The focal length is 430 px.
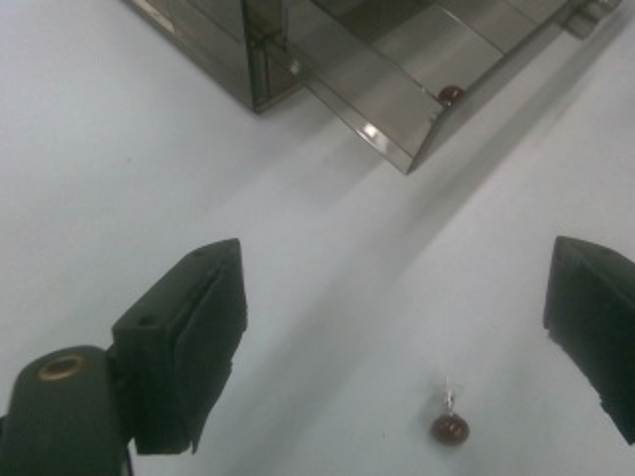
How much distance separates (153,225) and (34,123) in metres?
0.069

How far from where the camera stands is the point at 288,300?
0.493 ft

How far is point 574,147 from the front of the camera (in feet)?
0.632

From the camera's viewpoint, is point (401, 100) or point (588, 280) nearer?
point (588, 280)

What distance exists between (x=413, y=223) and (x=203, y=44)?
113 millimetres

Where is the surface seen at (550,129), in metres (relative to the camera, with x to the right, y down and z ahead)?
(0.112, -0.052, 0.197)

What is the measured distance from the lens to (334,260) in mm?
158

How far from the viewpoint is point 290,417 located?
133 millimetres

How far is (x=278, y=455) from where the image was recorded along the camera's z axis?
0.420 feet

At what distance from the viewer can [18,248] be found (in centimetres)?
15.4

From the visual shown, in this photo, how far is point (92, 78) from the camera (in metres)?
0.191

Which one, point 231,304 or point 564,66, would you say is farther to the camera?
point 564,66

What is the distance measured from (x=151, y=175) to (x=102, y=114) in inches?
1.51

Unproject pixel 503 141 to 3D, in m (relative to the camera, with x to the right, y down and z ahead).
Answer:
(0.086, -0.044, 0.191)

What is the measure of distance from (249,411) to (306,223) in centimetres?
6.9

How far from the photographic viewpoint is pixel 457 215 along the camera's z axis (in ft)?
0.561

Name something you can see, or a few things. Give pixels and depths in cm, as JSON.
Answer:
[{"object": "small dark red bead", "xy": [449, 427], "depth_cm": 12.7}]

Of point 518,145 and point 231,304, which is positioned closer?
point 231,304
